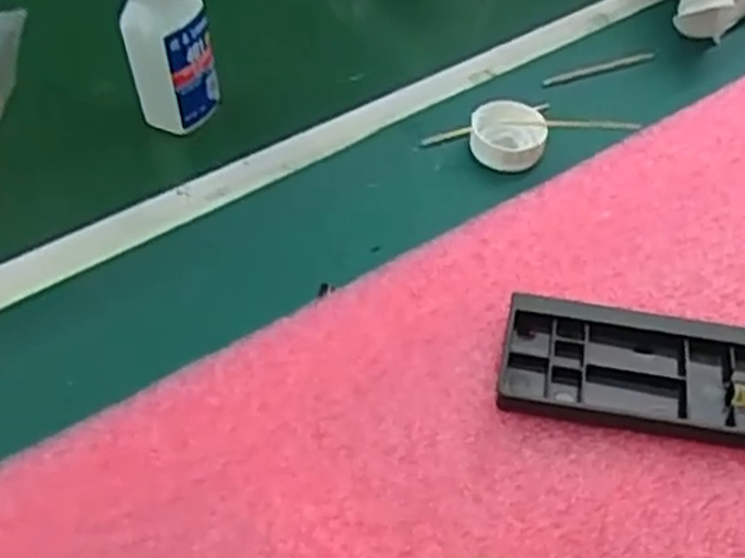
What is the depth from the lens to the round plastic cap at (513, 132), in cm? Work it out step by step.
Edge pixels: (468, 135), (548, 135)
Physical size across the view ≈ 3.3 cm
Size in pixels = 548 - 468 = 80 px
Focal length ≈ 860 px
Depth = focal length × physical size / size in pixels = 860 × 3.3 / 80 = 35.5 cm
